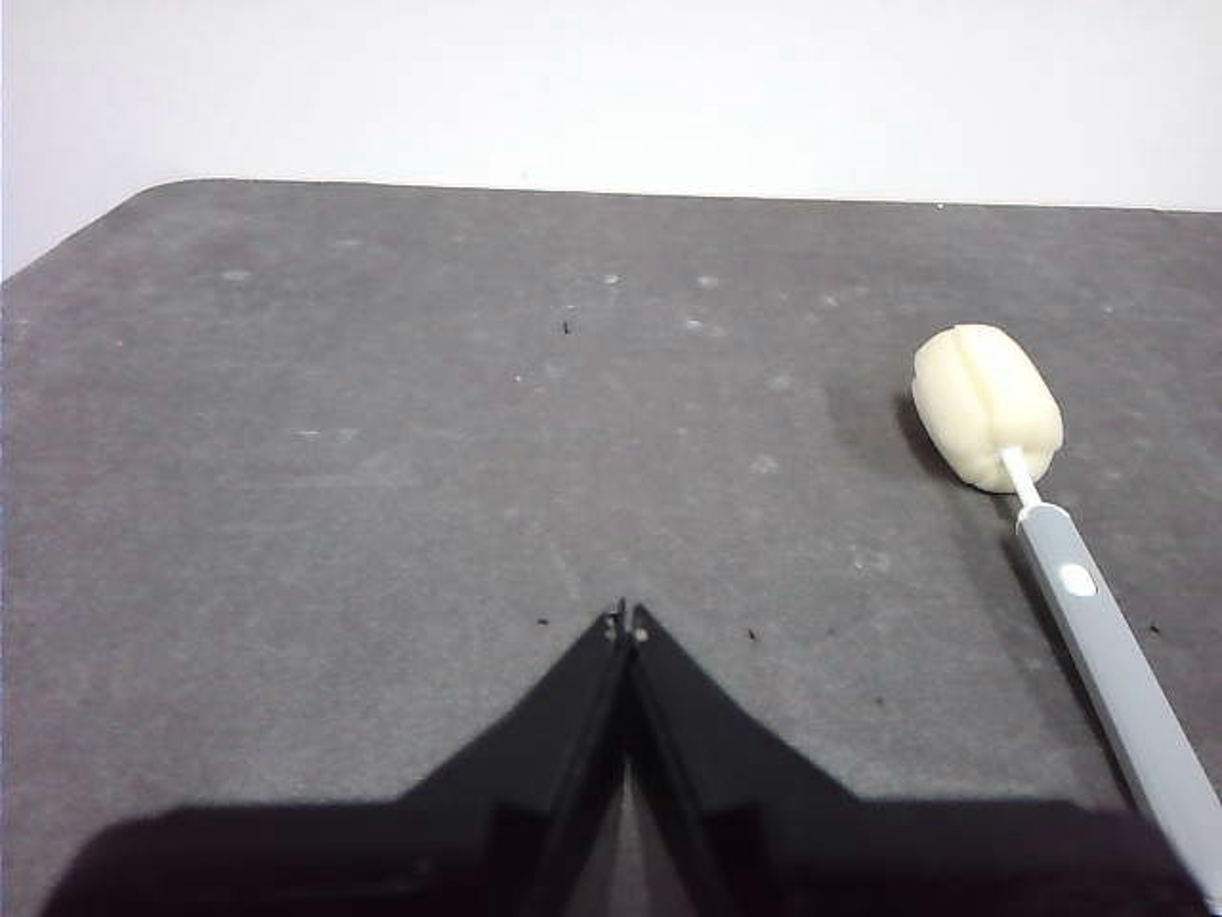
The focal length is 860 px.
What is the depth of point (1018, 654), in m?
0.296
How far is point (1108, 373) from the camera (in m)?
0.482
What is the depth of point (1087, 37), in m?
0.671
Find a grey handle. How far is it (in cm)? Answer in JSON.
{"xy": [1165, 774], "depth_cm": 24.1}
